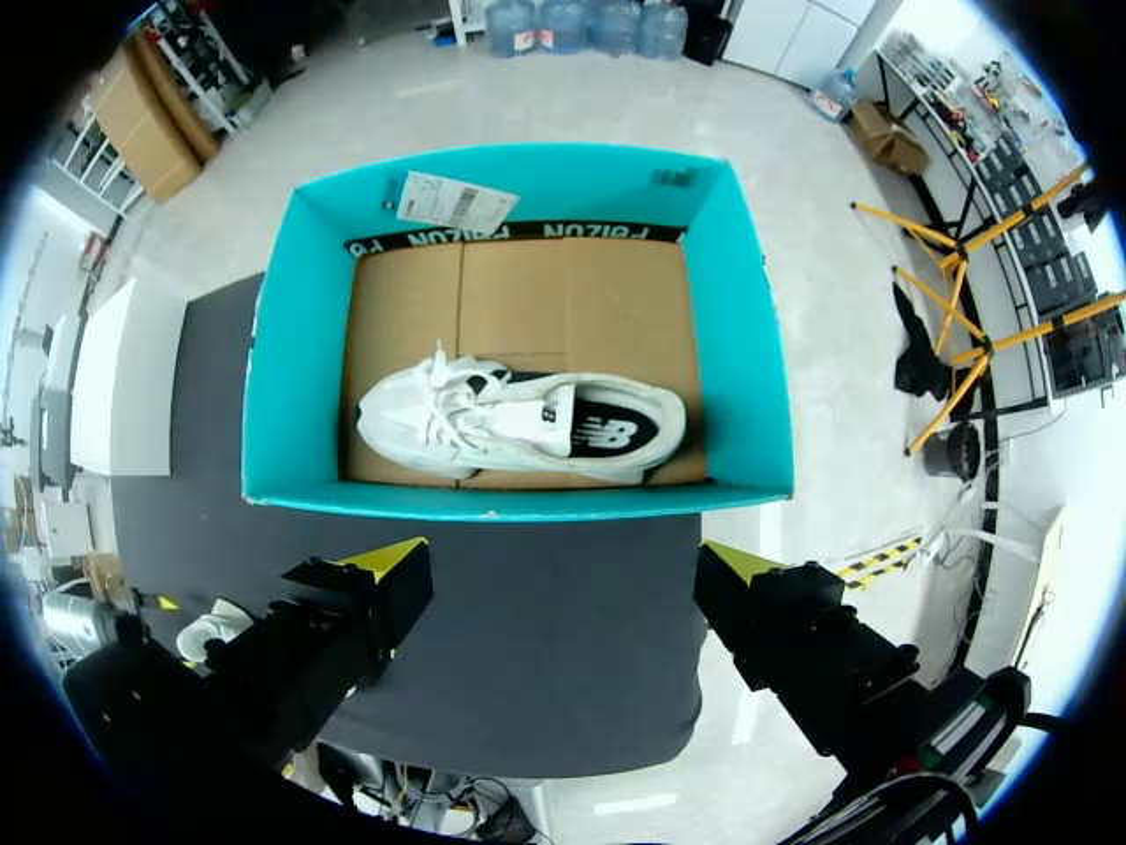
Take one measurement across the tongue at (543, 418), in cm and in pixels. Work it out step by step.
Real span: about 5.9 cm
Opposite edges: (492, 414), (571, 421)
Span in pixels = sqrt((571 - 492)^2 + (421 - 414)^2) = 79 px
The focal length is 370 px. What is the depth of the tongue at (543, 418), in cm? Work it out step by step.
Distance from the camera = focal length * real span / span in pixels = 370 * 5.9 / 79 = 27.6 cm
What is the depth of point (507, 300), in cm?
38.0
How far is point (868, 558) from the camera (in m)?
1.103
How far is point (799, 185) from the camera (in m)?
1.320
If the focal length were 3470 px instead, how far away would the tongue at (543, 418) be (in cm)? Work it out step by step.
Distance from the camera = focal length * real span / span in pixels = 3470 * 5.9 / 79 = 259.2 cm
